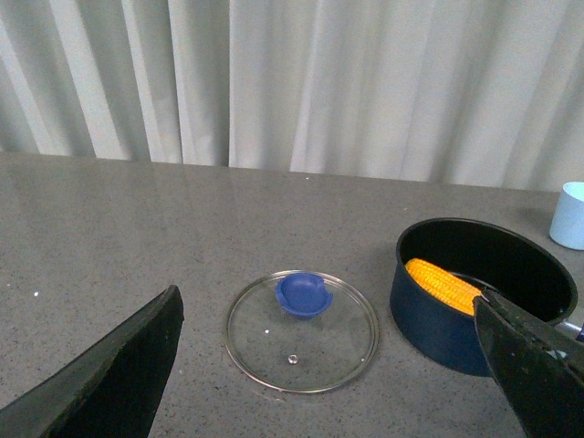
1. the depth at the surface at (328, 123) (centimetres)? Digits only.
69.0
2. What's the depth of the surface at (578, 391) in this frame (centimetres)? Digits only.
6.7
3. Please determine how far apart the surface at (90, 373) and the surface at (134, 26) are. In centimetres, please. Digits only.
68.6
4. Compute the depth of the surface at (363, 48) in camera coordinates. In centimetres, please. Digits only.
62.5
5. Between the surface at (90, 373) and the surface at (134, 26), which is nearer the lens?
surface at (90, 373)
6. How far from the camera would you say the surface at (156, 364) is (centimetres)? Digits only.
8.5
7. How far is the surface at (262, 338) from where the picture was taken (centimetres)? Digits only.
38.8
